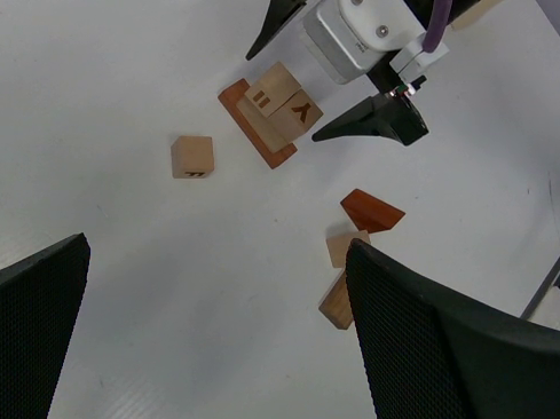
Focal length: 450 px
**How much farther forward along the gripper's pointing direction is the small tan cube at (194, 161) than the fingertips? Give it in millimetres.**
182 mm or so.

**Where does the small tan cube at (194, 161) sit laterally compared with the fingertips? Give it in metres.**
Roughly 0.029 m to the left.

